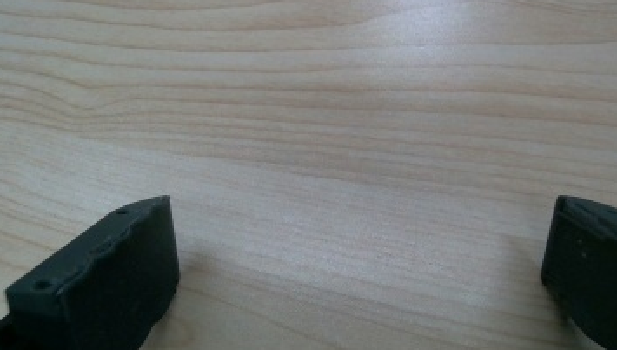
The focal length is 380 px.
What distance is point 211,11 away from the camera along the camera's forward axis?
0.475 feet

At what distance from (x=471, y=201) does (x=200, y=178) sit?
0.078m

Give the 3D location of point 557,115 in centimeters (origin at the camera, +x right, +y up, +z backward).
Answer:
(7.9, 1.9, -11.6)

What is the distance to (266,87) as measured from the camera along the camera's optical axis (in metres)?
0.126

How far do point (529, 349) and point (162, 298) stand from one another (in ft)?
0.280

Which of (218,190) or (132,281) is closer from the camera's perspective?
(132,281)

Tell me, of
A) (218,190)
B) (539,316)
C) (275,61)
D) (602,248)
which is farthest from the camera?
(275,61)

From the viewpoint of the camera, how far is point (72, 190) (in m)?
0.111

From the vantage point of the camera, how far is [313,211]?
4.11 inches

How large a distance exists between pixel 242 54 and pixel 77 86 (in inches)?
2.18

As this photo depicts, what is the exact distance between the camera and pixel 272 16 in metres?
0.142

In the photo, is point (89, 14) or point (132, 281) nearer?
point (132, 281)

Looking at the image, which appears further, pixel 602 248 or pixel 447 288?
pixel 447 288

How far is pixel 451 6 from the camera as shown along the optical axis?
0.141 metres

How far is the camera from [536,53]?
0.421 ft

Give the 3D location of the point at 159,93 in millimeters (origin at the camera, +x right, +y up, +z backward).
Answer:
(-49, 27, -127)

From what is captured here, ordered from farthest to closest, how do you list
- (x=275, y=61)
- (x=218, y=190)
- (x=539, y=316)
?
(x=275, y=61) > (x=218, y=190) > (x=539, y=316)

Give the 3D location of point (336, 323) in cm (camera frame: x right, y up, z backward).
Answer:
(0.7, -3.6, -9.0)

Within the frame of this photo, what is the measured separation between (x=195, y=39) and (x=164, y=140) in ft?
0.141

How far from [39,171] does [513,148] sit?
0.464ft

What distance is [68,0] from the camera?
0.494ft

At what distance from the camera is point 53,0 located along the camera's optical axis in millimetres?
151
